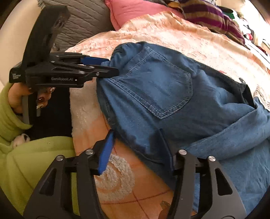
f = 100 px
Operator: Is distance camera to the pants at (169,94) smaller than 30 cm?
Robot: yep
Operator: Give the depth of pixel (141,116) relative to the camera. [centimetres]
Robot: ~12.1 cm
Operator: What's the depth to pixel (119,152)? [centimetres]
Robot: ~10.9 cm
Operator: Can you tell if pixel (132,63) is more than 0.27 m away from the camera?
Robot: nope
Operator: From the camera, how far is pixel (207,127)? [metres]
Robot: ~0.095 m
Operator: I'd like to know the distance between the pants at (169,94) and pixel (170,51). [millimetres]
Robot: ~107 mm
